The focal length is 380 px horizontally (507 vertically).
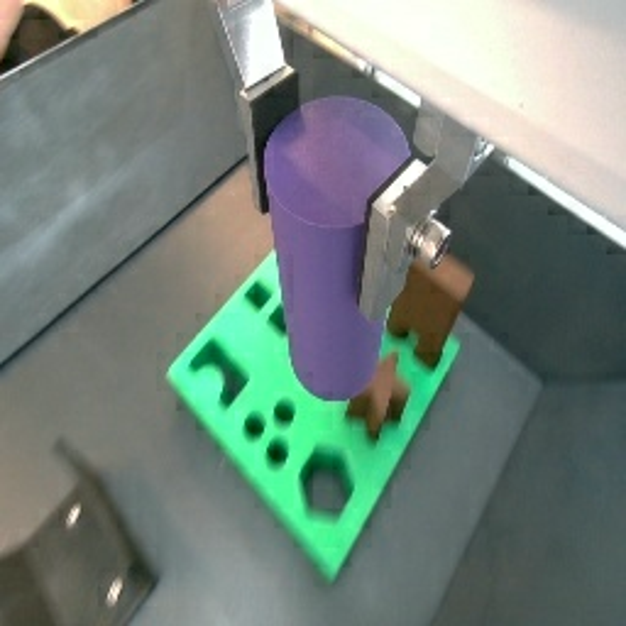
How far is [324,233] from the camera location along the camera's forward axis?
11.8 centimetres

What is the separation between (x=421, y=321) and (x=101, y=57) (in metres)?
0.499

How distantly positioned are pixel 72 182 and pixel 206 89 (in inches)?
8.80

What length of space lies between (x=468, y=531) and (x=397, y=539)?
2.90 inches

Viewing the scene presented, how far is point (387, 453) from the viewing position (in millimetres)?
372

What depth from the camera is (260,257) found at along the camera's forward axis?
53.9 cm

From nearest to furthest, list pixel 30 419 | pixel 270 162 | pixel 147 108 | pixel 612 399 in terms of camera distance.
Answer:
1. pixel 270 162
2. pixel 612 399
3. pixel 30 419
4. pixel 147 108

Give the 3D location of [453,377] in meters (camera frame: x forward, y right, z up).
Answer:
(0.463, 0.180, -0.059)

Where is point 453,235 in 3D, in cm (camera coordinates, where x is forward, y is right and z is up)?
(47.1, 18.3, 7.1)

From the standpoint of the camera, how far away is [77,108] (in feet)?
1.648

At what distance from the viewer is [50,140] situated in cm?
48.6

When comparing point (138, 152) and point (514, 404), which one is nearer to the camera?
point (514, 404)

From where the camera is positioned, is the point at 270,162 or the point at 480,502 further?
the point at 480,502

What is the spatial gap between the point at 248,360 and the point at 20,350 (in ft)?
0.991

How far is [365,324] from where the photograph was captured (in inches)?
6.34

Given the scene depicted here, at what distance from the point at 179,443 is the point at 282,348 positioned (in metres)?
0.141

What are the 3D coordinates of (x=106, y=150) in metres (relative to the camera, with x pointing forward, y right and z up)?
(0.520, -0.274, 0.167)

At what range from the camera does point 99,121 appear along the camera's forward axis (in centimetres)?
51.6

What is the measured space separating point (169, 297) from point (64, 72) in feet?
0.853

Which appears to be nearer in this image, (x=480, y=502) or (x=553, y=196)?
(x=553, y=196)

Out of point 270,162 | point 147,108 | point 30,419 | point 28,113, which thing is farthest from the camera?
point 147,108

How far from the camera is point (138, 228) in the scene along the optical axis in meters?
0.539

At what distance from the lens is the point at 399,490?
1.333ft
